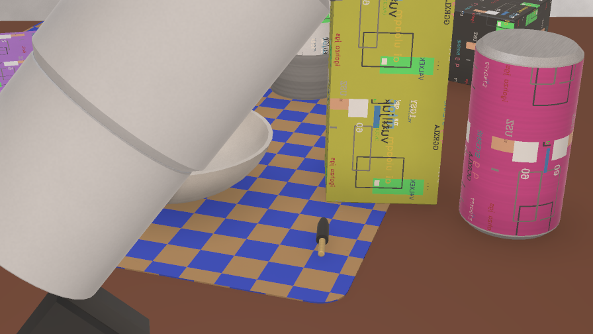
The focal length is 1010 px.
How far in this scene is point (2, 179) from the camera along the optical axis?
0.862 ft

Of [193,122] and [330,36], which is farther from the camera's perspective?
[330,36]

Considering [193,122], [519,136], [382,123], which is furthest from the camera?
[382,123]

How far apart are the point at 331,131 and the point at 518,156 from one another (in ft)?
0.40

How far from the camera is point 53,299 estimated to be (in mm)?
294

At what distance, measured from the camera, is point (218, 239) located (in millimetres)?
633

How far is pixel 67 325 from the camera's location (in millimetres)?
290

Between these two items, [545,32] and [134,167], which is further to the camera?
[545,32]

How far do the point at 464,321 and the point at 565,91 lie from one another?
6.08 inches

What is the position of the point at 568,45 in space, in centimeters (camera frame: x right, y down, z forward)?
(16.6, -7.4, 61.6)

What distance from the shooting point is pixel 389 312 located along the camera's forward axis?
56.3cm

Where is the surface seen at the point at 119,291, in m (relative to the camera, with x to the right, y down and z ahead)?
(-0.102, 0.071, 0.577)

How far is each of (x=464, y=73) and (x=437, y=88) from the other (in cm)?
26.2

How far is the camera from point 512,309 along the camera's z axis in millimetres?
569

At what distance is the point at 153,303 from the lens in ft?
1.86

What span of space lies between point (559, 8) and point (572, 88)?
825 millimetres

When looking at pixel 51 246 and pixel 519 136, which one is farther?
pixel 519 136

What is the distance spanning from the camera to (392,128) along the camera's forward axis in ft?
2.17

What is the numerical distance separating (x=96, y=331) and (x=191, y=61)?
8.8 centimetres

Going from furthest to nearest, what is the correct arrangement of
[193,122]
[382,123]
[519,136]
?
[382,123], [519,136], [193,122]

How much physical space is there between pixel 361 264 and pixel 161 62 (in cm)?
37.3

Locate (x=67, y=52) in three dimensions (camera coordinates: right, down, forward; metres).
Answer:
(-0.059, -0.030, 0.260)

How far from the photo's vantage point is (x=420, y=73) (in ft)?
2.12
